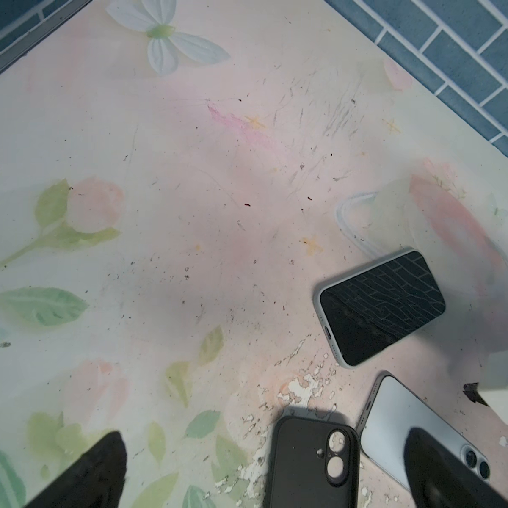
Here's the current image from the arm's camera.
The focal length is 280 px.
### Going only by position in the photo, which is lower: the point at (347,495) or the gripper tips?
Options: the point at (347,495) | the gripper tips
the point at (347,495)

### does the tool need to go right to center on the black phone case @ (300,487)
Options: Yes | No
Yes

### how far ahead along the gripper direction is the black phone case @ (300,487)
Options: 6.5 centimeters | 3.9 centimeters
6.5 centimeters

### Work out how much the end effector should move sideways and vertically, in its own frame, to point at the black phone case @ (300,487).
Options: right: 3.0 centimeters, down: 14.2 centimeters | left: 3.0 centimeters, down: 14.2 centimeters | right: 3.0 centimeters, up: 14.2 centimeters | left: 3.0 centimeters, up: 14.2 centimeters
right: 3.0 centimeters, down: 14.2 centimeters

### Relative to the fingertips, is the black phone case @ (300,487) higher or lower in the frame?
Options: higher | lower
lower

